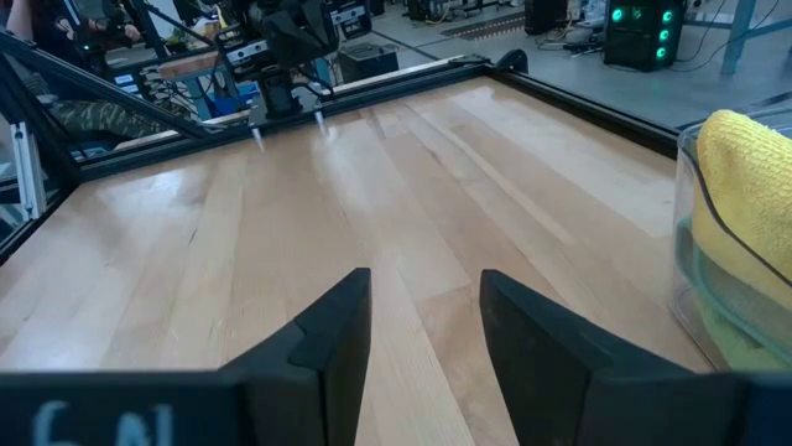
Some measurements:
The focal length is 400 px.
Q1. What three-part shift, in the hand's frame, reaches the yellow towel at x=744, y=150?
[a] 12.8 cm to the left, 2.7 cm up and 6.3 cm forward
[b] 12.8 cm to the right, 2.7 cm down and 6.3 cm forward
[c] 12.8 cm to the left, 2.7 cm down and 6.3 cm forward
[d] 12.8 cm to the right, 2.7 cm up and 6.3 cm forward
A1. [d]

